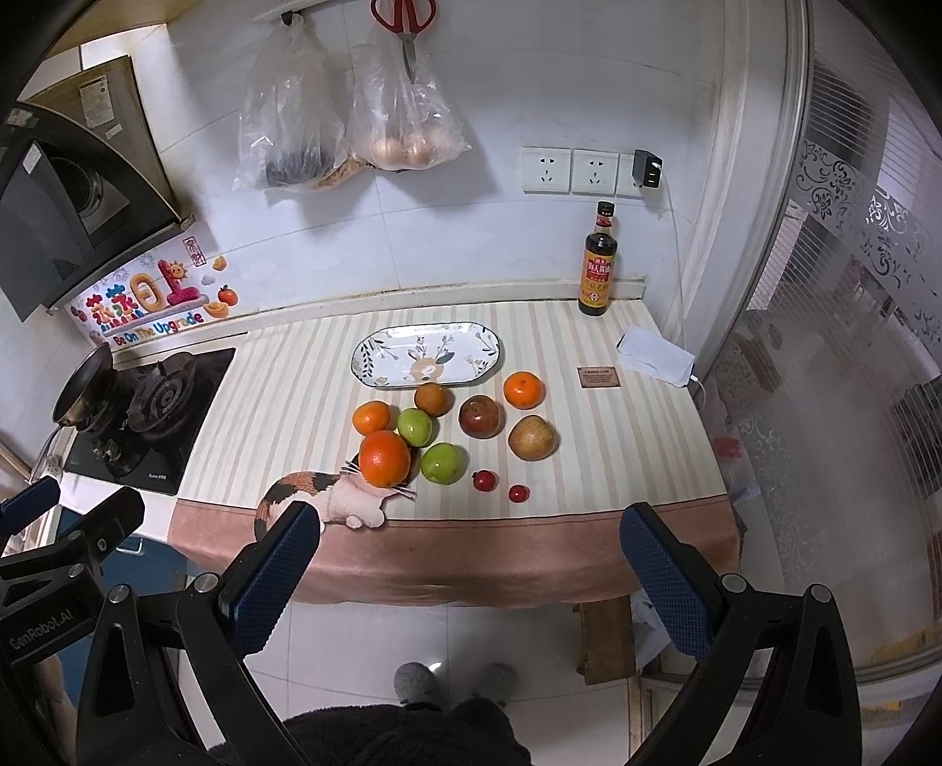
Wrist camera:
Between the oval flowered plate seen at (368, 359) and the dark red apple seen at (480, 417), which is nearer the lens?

The dark red apple.

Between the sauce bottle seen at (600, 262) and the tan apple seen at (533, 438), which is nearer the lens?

The tan apple.

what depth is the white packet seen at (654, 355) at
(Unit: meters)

Approx. 0.634 meters.

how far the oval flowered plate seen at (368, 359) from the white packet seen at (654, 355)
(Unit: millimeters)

Approx. 553 millimeters.

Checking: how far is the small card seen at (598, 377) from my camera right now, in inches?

Approx. 25.0 inches.

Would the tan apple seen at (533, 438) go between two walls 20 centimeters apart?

Yes.

